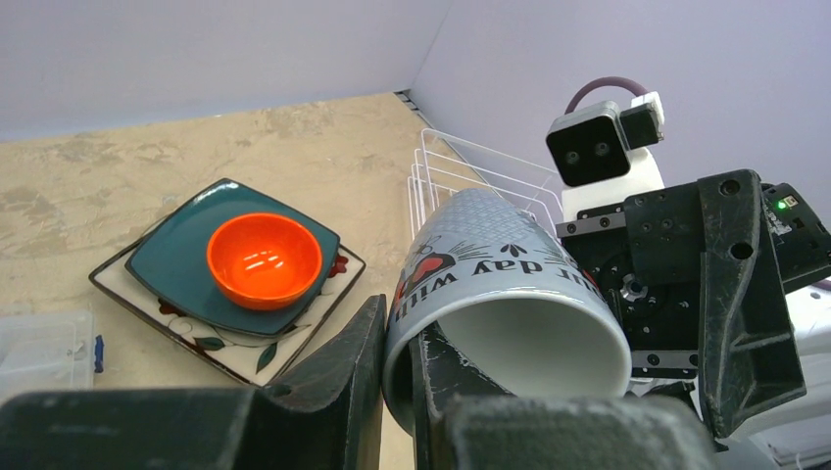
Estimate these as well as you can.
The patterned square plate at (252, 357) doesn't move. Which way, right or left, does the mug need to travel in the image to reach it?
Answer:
left
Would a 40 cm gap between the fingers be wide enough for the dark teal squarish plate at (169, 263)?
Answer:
Yes
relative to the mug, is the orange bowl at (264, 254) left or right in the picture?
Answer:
left
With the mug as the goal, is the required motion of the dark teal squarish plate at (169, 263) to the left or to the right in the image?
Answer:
right
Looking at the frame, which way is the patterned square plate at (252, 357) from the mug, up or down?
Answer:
down
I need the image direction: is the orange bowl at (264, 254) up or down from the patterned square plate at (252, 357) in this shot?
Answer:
up
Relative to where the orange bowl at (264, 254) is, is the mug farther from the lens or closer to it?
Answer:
closer
